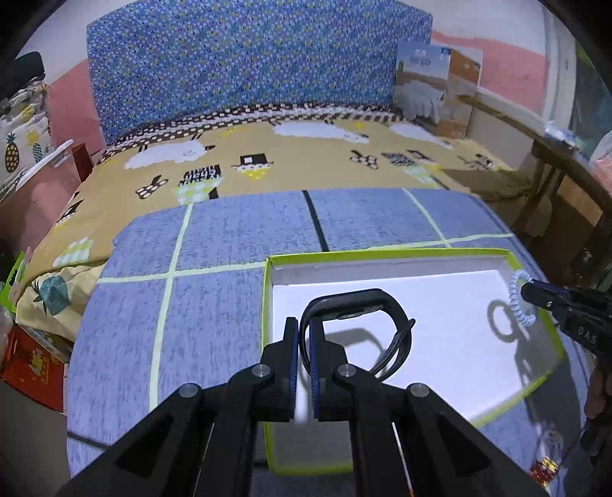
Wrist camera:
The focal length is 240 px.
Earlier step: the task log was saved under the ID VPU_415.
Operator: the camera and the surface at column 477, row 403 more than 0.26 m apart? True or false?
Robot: False
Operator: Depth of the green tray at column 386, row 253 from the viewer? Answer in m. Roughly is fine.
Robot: 0.20 m, roughly.
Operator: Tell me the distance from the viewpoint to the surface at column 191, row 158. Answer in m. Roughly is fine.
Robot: Roughly 0.59 m.
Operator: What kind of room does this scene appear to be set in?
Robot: It appears to be set in a bedroom.
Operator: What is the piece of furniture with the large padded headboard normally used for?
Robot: It is normally used for sleeping or resting on.
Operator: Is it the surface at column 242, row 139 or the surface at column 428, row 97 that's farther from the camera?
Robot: The surface at column 428, row 97 is the more distant one.
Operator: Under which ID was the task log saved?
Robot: The task log was saved under the ID VPU_415.
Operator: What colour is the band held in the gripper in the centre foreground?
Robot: Black
